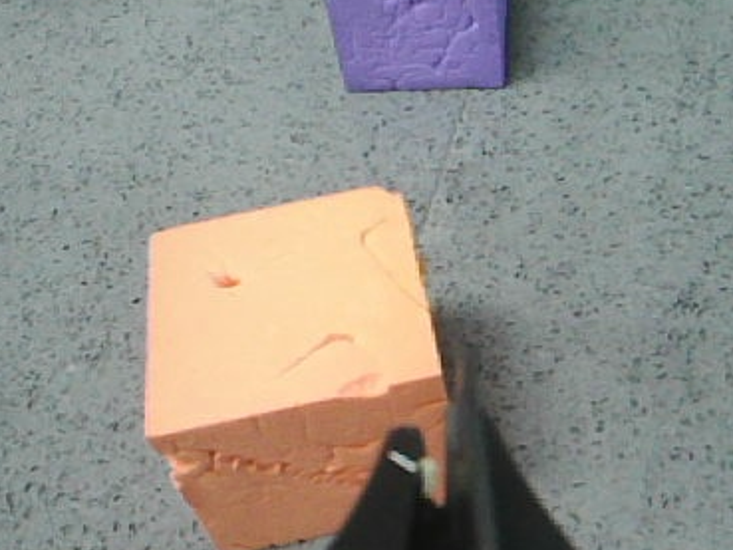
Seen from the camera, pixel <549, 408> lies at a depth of 264 millimeters.
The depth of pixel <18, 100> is 387 millimeters.
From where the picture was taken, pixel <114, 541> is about 260 millimeters away.
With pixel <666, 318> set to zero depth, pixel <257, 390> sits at -66 millimeters.
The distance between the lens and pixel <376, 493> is 96 millimeters.
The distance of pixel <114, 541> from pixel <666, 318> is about 161 millimeters.
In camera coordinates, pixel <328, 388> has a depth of 207 millimeters.
